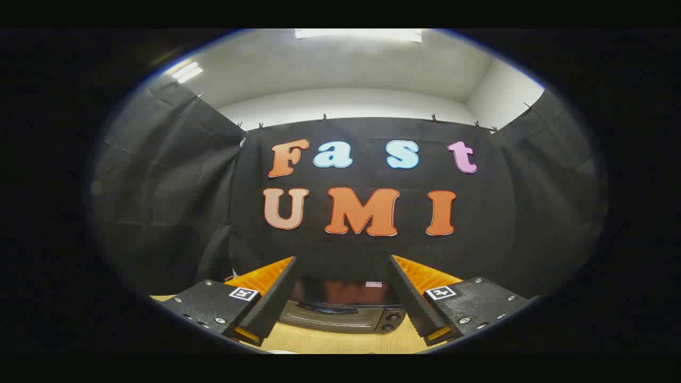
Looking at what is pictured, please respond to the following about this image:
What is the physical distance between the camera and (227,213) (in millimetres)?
1007

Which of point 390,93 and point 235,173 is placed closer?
point 235,173

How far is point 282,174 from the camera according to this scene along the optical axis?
96.3cm

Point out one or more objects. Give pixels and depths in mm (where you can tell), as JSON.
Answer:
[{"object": "small square marker", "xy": [243, 293], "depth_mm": 69}, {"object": "wooden counter", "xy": [340, 343]}, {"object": "oven", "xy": [346, 311], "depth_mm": 366}]

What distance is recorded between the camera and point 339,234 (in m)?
0.838

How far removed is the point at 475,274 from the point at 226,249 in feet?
5.135

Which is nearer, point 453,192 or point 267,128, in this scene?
point 453,192

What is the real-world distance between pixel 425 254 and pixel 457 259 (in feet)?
0.637

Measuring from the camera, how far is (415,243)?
767mm

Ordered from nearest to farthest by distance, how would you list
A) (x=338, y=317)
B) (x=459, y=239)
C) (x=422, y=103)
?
(x=338, y=317) < (x=459, y=239) < (x=422, y=103)

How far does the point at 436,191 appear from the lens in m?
0.794

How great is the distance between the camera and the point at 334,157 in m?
0.918

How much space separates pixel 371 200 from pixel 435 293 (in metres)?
0.773

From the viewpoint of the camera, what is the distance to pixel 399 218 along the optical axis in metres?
0.802

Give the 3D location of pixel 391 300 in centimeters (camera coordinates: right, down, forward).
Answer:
(14.5, 36.6, 44.4)

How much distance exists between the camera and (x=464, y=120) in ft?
5.490

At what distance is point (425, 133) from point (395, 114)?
3.373ft

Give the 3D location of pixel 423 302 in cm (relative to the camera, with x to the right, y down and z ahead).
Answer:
(4.2, 6.4, 7.0)
